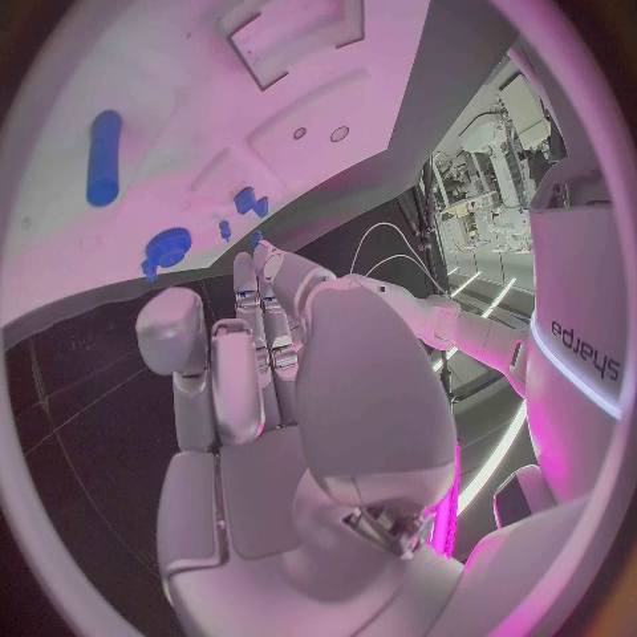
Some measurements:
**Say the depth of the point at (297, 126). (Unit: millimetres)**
126

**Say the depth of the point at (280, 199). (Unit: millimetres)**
253

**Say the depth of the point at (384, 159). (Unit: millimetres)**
266

